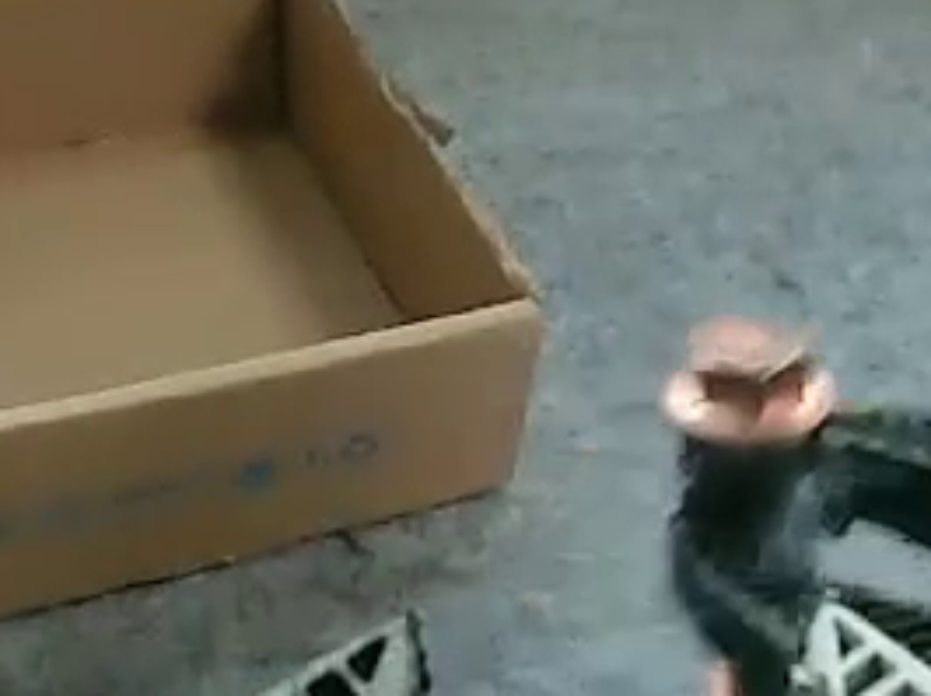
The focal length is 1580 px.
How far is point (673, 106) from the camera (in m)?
0.448
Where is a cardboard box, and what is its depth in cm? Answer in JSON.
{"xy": [78, 285], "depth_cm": 36.9}
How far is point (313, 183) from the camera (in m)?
0.405
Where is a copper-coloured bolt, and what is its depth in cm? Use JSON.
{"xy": [754, 389], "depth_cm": 18.1}
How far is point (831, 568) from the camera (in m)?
0.330
